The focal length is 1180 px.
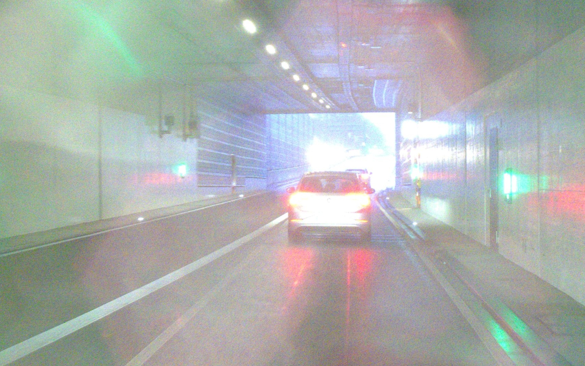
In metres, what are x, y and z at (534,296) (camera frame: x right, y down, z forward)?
(2.91, 1.36, 14.26)

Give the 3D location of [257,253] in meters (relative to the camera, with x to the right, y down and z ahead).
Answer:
(-0.61, 1.22, 20.53)

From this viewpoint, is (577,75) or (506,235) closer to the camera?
(577,75)

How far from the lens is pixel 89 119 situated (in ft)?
95.8

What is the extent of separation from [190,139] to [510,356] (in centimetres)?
3509

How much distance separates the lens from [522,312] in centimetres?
1263

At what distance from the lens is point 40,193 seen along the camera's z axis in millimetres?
25080

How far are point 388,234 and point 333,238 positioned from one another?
3.52 feet

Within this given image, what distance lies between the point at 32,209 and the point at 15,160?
4.59 ft

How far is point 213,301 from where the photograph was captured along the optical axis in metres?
13.6

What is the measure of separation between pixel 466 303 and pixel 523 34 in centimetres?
624

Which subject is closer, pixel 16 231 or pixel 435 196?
pixel 16 231

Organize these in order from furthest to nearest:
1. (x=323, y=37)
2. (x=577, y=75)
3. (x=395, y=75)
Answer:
(x=395, y=75) > (x=323, y=37) > (x=577, y=75)

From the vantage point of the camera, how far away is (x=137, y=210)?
34.7 metres

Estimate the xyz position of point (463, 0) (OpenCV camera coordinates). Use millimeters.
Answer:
(3637, -3854, 25267)

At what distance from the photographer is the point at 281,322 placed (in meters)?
11.7

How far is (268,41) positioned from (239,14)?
5.95m

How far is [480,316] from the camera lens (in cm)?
1253

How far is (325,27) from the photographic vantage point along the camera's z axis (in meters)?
29.7

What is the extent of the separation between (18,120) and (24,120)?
431 mm

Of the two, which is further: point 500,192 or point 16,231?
point 16,231

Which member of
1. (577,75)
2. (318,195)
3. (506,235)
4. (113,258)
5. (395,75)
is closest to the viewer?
(577,75)

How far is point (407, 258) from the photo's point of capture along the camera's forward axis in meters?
20.6
